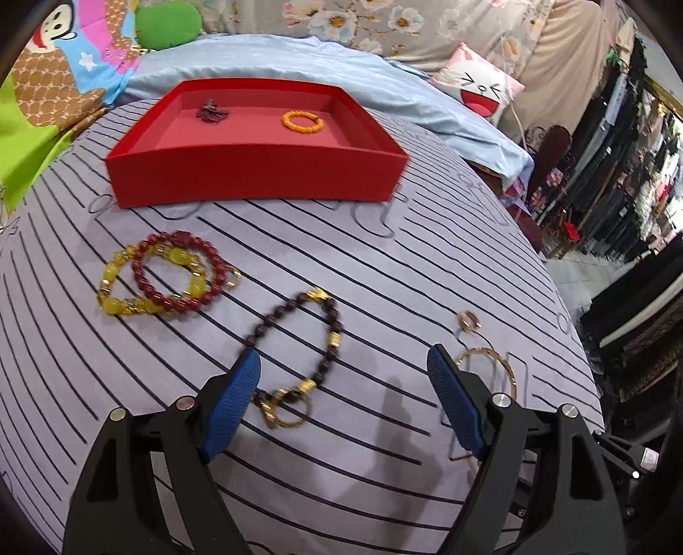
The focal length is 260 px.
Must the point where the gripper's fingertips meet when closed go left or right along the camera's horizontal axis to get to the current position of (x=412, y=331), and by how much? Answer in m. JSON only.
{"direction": "right", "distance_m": 0.045}

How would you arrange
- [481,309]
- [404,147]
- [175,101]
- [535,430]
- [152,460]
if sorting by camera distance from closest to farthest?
[535,430] → [152,460] → [481,309] → [175,101] → [404,147]

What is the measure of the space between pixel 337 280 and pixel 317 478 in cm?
11.8

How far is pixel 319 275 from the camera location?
0.169 m

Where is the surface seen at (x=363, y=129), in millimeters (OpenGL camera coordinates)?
(24, 165, -261)

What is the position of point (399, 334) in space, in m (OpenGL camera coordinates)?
(0.036, -0.036, -0.159)

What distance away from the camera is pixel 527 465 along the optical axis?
4.51 inches

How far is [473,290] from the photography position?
0.654 feet

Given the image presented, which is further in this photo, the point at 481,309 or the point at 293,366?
the point at 481,309

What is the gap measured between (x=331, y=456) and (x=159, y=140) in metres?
0.328

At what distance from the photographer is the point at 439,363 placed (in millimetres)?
100

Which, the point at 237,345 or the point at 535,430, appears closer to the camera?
the point at 535,430

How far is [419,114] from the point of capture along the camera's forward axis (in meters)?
0.526

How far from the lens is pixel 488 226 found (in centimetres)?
27.0

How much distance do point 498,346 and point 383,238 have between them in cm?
12.7

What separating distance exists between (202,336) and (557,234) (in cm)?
291.7

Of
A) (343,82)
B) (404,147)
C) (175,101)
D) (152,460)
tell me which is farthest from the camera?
(343,82)

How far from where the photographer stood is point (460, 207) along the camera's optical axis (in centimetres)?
27.4

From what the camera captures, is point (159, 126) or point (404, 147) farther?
point (404, 147)

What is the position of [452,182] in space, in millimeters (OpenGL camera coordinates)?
(147, 126, -311)

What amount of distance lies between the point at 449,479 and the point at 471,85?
4.288 ft

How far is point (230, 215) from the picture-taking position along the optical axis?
178 mm

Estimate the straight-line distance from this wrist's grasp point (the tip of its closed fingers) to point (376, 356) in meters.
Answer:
0.028

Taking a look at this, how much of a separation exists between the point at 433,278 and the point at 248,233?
0.141 metres

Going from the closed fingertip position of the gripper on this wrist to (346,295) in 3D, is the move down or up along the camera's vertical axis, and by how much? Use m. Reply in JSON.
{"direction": "up", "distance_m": 0.023}

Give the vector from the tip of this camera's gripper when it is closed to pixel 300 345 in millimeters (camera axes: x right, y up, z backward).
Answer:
(-22, -2, -8)

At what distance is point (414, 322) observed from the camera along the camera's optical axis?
0.547 feet
